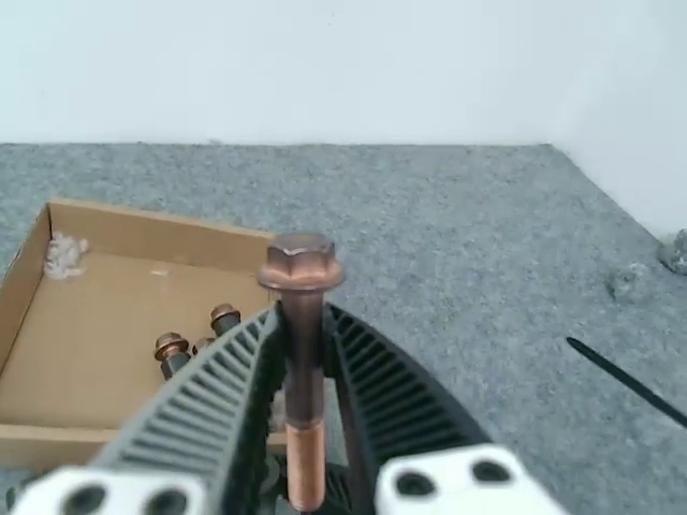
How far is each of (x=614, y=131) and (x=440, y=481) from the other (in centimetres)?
68.8

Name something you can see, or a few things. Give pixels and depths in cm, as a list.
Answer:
- copper bolt [302,355]: 11.7 cm
- box [108,311]: 30.9 cm
- small white tuft [63,254]: 31.3 cm

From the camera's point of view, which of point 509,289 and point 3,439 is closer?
point 3,439

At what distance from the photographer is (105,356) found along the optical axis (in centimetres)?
28.8

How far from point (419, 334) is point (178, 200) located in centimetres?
22.7

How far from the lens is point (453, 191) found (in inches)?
21.64

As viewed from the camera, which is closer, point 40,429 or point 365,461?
point 365,461

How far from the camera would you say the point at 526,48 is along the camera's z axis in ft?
1.876

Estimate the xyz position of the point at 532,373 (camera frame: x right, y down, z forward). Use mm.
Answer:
(151, 91, 386)

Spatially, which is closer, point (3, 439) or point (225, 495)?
point (225, 495)

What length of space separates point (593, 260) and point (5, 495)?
0.542 meters

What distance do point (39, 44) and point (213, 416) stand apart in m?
0.376

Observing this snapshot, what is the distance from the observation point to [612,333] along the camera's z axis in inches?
17.80

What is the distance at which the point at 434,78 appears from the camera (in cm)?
54.2

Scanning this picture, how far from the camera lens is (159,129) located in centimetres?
44.3

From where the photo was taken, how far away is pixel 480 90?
58.6 centimetres

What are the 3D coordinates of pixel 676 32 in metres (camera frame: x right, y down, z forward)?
(0.384, -0.261, 0.554)

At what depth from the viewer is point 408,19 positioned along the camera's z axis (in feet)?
1.558
